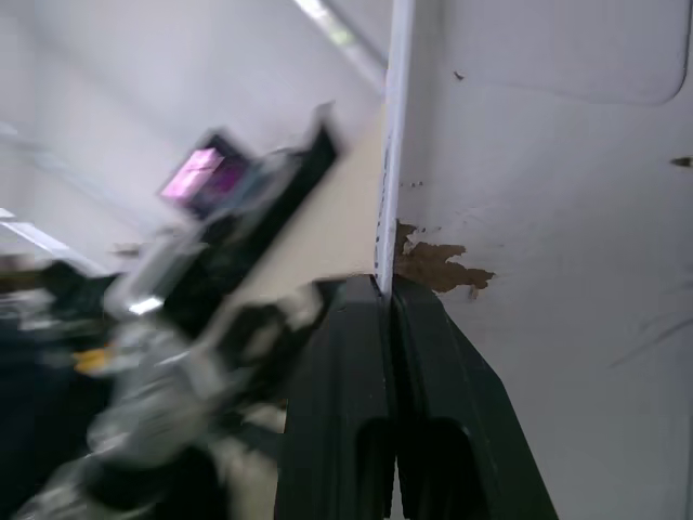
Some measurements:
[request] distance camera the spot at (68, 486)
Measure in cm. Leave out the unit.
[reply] 26.6
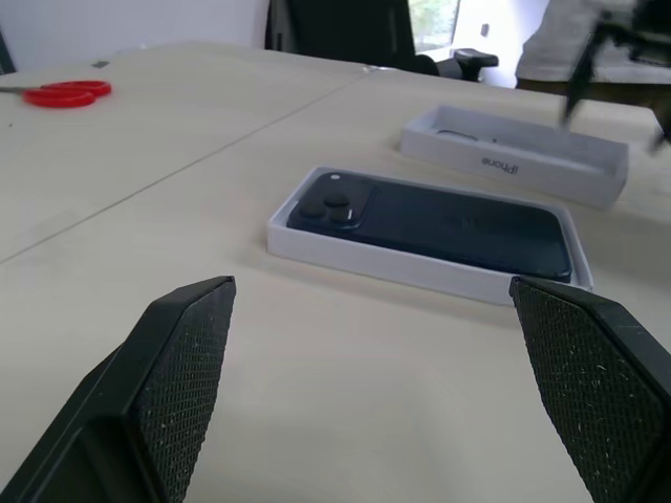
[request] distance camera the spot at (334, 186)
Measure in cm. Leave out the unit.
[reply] 28.4
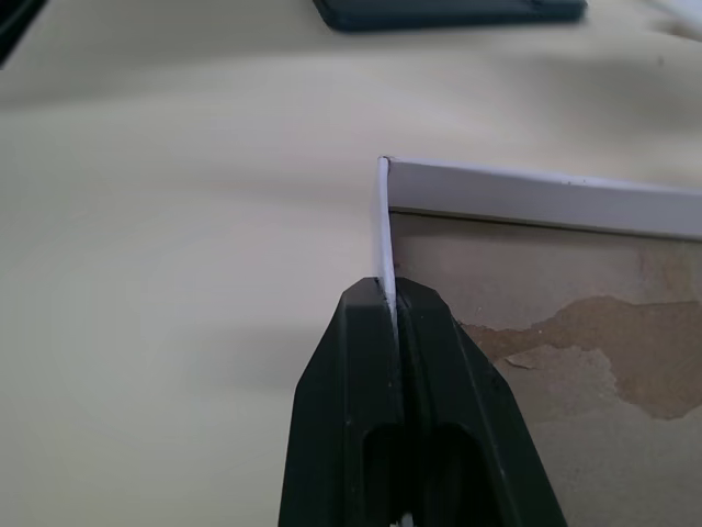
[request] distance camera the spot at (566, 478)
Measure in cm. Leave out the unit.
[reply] 9.8
